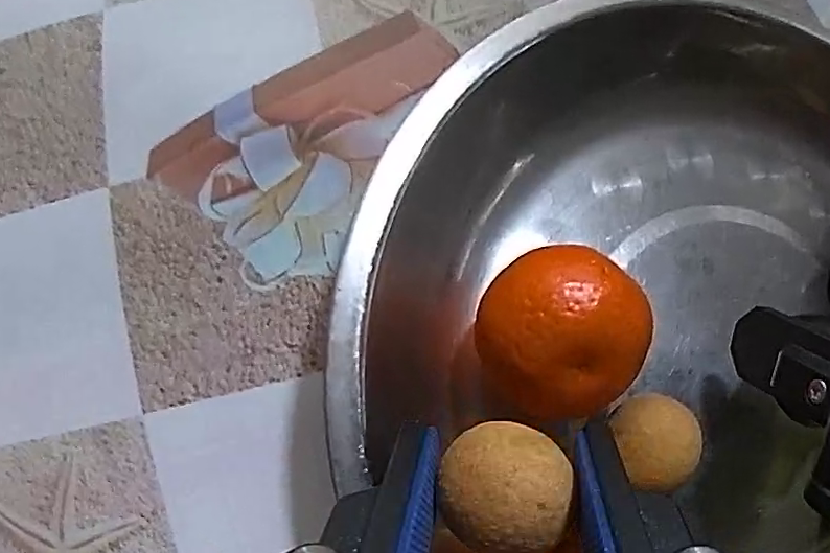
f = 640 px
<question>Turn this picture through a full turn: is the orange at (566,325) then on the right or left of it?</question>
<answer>right</answer>
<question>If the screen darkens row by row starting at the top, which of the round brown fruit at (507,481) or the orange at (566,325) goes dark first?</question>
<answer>the orange</answer>
